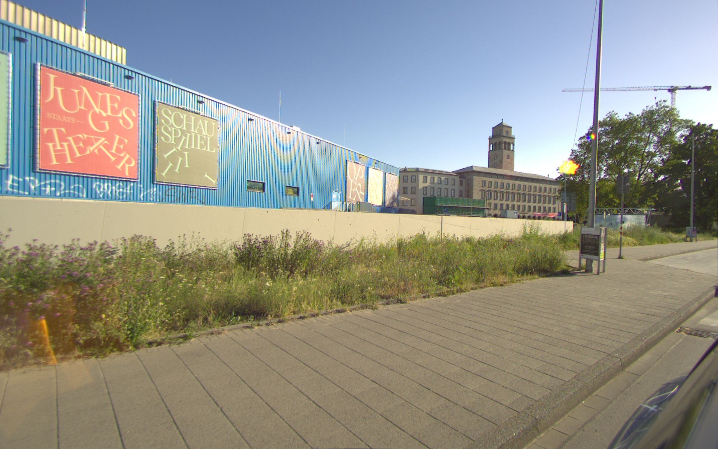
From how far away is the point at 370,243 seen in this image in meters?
11.3

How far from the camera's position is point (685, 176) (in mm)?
53652

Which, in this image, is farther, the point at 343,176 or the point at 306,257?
the point at 343,176

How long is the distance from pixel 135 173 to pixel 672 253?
2715 cm

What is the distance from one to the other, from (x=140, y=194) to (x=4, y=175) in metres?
5.59

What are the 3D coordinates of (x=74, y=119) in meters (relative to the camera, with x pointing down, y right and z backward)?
(-4.42, -12.72, -16.91)

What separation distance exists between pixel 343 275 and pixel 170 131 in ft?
59.9

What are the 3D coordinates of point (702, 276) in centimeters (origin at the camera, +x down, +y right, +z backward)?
(149, 953, -1016)

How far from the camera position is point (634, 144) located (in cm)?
6336

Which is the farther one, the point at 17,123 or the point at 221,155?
the point at 221,155

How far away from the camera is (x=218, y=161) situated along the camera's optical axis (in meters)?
24.4

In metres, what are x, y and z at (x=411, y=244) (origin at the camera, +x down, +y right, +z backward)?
(0.70, 1.73, -11.26)

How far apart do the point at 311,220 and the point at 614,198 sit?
7580cm

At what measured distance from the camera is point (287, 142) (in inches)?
1203

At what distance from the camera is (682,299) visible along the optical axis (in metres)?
6.99

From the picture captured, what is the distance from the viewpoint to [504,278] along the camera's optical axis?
8.28 metres

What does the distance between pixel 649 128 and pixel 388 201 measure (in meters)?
53.5

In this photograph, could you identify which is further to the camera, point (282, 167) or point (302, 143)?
point (302, 143)

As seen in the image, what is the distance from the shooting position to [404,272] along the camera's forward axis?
732cm

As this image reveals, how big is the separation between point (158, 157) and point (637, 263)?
881 inches

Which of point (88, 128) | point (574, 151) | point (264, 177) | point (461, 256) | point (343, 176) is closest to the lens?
point (461, 256)

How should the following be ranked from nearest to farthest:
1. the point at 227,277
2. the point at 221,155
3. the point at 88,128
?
the point at 227,277, the point at 88,128, the point at 221,155

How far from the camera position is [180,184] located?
2180 cm
